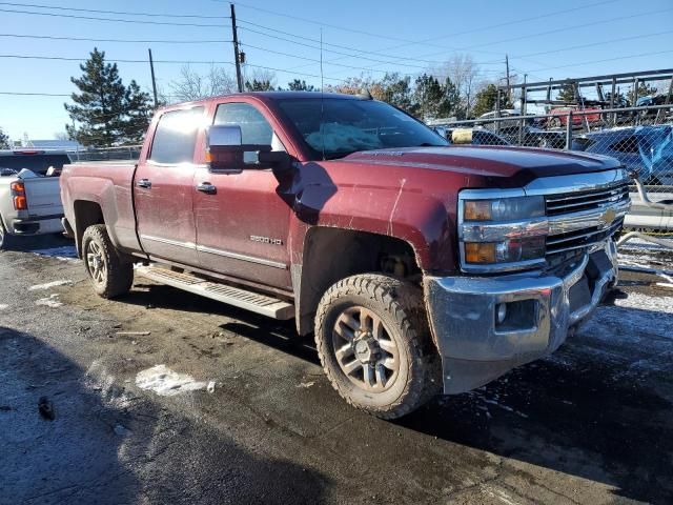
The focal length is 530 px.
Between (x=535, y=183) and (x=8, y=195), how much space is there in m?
8.50

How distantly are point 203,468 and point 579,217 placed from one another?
8.09 feet

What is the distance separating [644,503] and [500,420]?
34.9 inches

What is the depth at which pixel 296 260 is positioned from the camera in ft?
11.5

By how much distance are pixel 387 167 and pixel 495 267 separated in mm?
827

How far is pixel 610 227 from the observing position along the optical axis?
11.1 feet

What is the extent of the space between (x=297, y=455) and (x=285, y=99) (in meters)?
2.56

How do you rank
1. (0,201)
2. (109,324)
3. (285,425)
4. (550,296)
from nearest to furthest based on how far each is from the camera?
1. (550,296)
2. (285,425)
3. (109,324)
4. (0,201)

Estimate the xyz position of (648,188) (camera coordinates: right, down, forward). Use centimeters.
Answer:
(522, -106, 893)

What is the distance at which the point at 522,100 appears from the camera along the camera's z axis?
17.2 meters

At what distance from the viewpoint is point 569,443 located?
9.64 ft

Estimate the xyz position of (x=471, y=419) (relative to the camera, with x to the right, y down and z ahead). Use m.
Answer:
(0.82, 1.01, 3.23)

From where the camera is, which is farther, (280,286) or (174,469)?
(280,286)

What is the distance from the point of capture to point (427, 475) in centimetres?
271

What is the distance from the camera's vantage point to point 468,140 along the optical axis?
469 centimetres

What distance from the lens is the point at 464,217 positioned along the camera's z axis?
2.66 metres

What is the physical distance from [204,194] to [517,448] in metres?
2.86

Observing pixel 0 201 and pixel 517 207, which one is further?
pixel 0 201

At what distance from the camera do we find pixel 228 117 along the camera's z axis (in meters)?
4.29

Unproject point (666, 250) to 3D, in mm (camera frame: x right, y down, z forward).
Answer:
(4566, -22, 7391)

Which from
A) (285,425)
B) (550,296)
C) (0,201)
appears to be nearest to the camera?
(550,296)

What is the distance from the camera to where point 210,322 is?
16.9 feet

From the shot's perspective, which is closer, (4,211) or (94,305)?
(94,305)
